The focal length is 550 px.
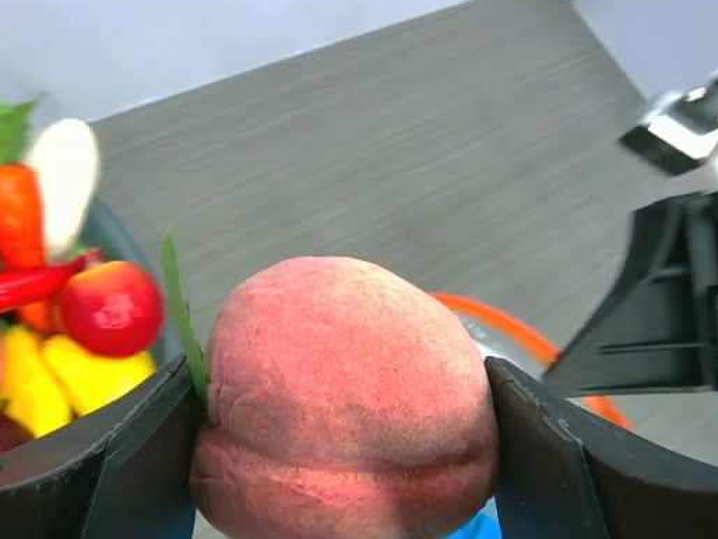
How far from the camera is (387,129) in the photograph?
2.210ft

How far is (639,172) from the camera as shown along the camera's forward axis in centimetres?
74.2

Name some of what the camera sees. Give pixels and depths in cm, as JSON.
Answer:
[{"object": "red fruit", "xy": [111, 307], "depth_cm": 39.0}, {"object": "carrot", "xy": [13, 211], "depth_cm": 38.9}]

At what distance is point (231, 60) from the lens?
632 mm

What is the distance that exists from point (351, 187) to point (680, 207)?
39.8 centimetres

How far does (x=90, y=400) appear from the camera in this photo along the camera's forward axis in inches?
16.59

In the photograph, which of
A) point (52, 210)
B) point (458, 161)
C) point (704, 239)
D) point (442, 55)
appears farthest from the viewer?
point (442, 55)

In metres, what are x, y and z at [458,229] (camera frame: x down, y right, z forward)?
(-0.046, 0.116, 0.642)

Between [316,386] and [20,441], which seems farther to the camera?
[20,441]

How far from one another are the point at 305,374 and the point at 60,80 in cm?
54.0

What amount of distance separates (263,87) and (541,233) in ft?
1.229

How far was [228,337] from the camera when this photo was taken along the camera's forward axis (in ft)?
0.380

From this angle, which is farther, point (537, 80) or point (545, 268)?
point (537, 80)

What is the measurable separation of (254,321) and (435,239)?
0.527m

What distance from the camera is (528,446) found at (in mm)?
104

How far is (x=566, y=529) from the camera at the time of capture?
0.281 feet

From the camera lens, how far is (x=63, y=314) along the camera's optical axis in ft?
1.294

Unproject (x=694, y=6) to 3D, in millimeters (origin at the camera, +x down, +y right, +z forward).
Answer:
(-347, 443, 734)
